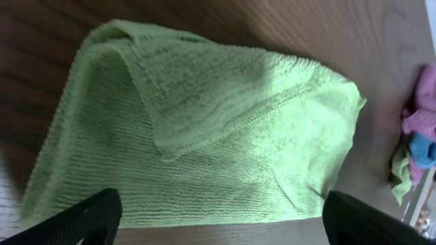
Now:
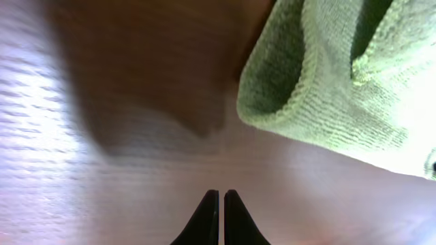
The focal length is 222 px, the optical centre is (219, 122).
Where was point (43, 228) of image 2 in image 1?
out of view
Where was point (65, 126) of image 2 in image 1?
out of view
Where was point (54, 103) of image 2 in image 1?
out of view
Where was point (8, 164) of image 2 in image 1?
out of view
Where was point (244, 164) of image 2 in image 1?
out of view
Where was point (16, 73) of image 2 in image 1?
out of view
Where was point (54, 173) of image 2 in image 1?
out of view
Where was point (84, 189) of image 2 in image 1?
out of view
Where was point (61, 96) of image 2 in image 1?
out of view
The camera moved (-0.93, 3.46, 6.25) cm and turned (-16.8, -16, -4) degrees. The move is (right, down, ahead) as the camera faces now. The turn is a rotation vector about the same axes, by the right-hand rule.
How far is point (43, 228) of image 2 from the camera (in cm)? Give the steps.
In image 1: out of view, so can't triangulate
Depth by eye ≈ 10.2 cm
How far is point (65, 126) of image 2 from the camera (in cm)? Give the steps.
In image 1: out of view, so can't triangulate
Depth by eye ≈ 8.2 cm
